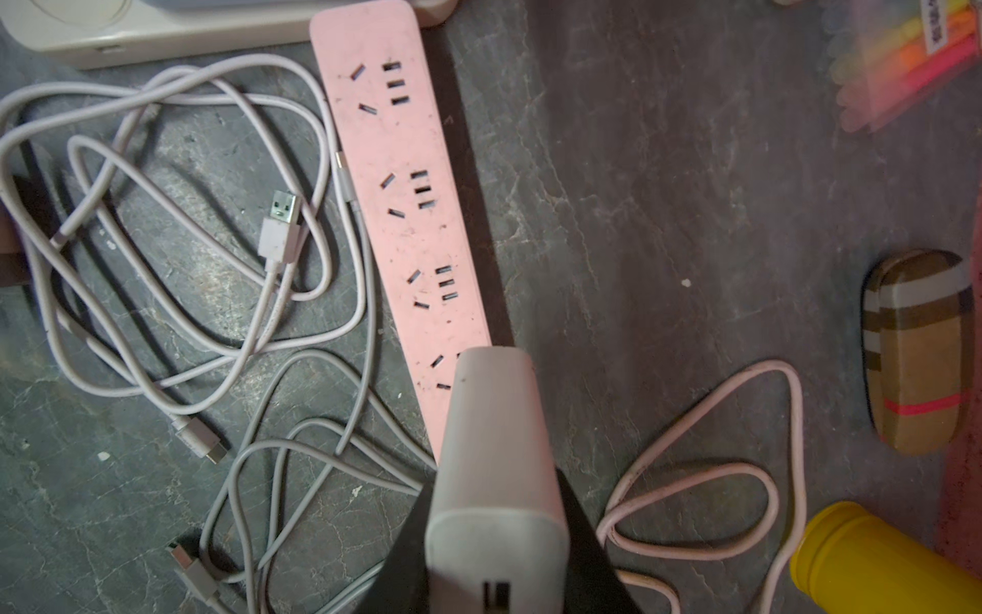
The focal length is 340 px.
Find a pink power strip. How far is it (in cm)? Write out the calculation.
Location: (366, 39)
Opposite edges: (371, 238), (461, 213)
Span in pixels = √((461 − 371)² + (238 − 213)²) = 93 px
Real span ≈ 4.3 cm
Distance = focal length × real span / span in pixels = 340 × 4.3 / 93 = 15.7 cm
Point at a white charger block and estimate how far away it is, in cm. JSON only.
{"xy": [93, 33], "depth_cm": 13.1}
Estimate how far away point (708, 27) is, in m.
0.205
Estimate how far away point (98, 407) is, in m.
0.171
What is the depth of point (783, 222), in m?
0.244
